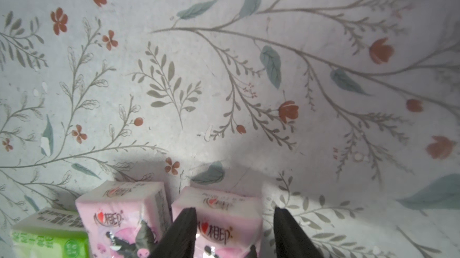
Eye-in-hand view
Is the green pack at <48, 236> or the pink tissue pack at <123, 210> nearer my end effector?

The pink tissue pack.

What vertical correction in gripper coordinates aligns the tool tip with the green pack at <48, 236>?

Down by 0.040 m.

